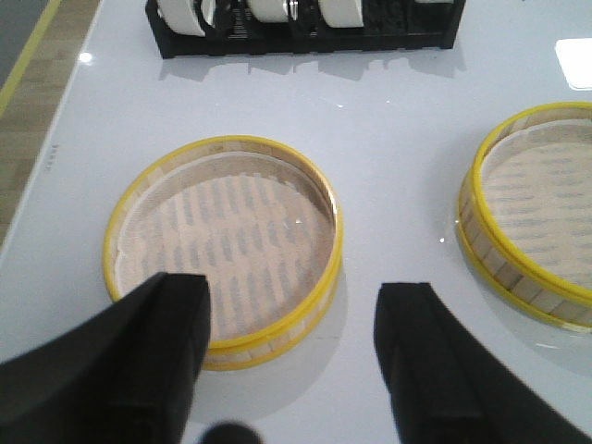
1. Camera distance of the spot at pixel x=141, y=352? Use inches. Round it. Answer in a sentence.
In this image, the depth of the spot at pixel x=141, y=352 is roughly 3 in.
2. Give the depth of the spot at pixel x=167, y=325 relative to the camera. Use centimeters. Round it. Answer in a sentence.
The z-distance from the camera to the spot at pixel x=167, y=325 is 10 cm.
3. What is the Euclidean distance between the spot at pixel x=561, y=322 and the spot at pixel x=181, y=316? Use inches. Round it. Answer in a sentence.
The actual distance between the spot at pixel x=561, y=322 and the spot at pixel x=181, y=316 is close to 16 in.
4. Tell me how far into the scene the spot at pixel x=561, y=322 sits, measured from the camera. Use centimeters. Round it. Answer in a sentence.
Looking through the camera, the spot at pixel x=561, y=322 is about 40 cm away.
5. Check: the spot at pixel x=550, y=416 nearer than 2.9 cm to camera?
No.
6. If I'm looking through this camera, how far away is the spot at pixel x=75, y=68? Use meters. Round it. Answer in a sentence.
Along the camera's viewing axis, the spot at pixel x=75, y=68 is 0.64 m out.
